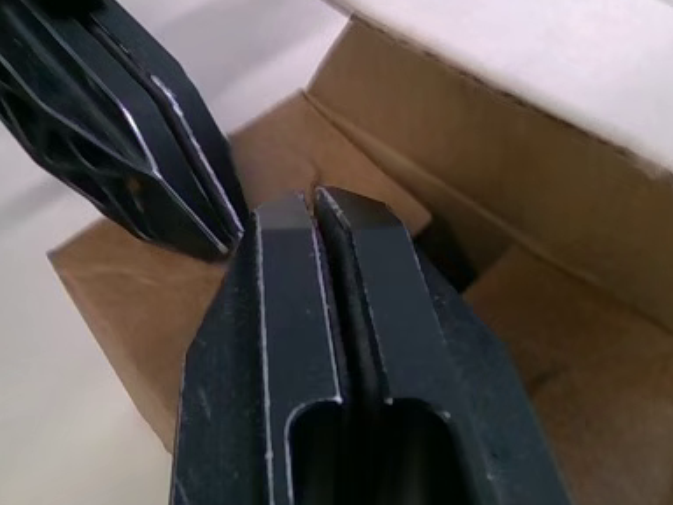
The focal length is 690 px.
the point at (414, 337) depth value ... 67 mm
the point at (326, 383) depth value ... 62 mm
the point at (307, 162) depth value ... 139 mm
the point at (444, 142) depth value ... 123 mm
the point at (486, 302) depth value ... 112 mm
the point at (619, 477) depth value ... 96 mm
